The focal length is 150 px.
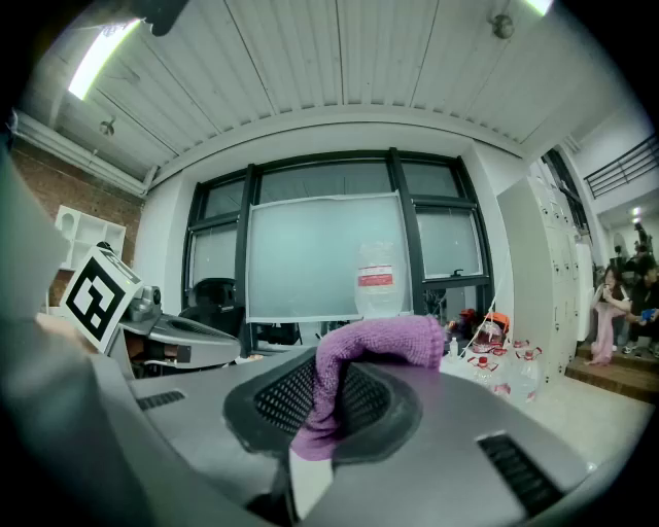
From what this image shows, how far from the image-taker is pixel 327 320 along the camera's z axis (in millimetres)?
1366

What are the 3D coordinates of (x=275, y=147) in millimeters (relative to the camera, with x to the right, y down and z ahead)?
(-595, -1325, 1396)

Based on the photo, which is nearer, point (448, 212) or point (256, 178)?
point (448, 212)

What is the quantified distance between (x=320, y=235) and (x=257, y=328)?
1179 mm

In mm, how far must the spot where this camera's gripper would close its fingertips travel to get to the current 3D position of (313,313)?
1341

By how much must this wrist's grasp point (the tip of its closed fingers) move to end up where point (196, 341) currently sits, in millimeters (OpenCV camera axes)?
(-122, 16, 8)

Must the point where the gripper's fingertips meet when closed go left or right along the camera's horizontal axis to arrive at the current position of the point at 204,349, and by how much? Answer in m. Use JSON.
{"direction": "left", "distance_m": 0.115}

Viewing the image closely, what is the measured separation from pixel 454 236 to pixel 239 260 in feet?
7.17

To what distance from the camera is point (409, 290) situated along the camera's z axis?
4.406 feet

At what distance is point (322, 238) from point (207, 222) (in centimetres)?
136.9

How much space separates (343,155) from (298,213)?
85.9cm

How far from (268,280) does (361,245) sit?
1035 millimetres

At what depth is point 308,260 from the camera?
144.7cm

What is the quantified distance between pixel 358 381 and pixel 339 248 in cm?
139.5

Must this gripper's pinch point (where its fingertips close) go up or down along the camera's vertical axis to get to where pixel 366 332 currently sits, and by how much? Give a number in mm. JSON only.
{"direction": "up", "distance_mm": 19}

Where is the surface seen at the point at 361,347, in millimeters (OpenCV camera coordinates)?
(17, 41, 77)

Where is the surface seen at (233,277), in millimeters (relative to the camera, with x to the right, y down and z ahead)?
(-998, 85, 1457)

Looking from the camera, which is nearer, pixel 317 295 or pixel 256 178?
pixel 317 295

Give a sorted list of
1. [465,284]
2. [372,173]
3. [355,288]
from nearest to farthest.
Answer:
[355,288] → [465,284] → [372,173]

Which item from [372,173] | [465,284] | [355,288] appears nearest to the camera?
[355,288]

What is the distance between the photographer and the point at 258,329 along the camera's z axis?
5.006ft

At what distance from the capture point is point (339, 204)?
1.49 metres

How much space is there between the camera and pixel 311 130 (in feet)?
4.08

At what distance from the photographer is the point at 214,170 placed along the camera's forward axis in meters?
1.51

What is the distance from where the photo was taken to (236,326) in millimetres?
926

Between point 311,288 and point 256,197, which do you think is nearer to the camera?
point 311,288

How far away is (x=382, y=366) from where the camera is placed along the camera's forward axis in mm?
69
